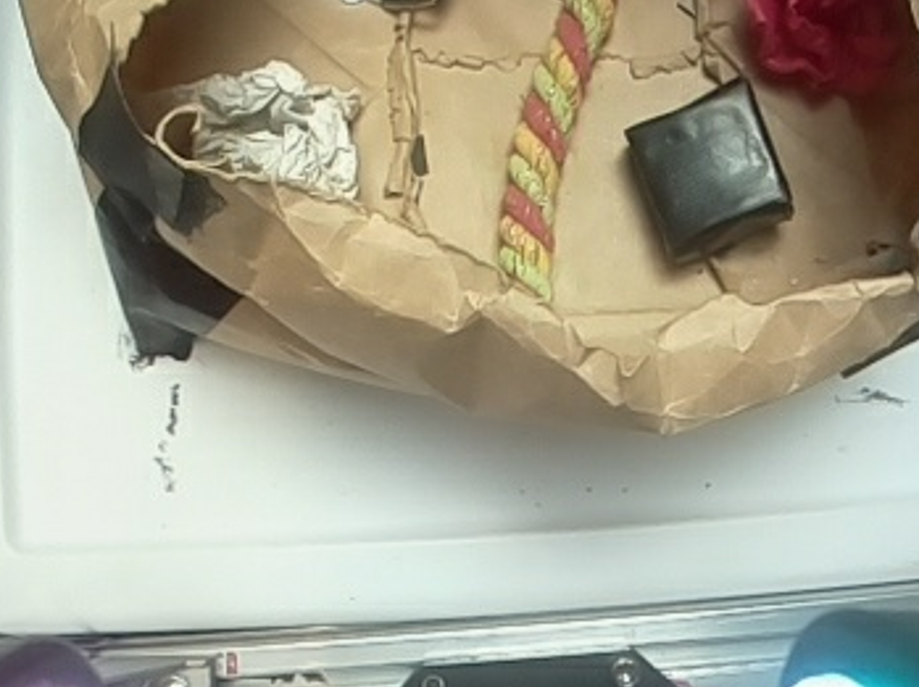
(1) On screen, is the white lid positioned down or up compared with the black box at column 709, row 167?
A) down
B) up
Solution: A
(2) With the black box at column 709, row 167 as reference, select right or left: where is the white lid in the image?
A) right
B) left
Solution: B
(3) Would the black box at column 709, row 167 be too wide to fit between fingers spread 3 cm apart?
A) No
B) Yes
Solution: B
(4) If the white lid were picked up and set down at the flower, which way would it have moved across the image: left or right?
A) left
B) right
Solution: B
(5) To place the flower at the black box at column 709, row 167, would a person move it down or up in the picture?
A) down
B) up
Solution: A
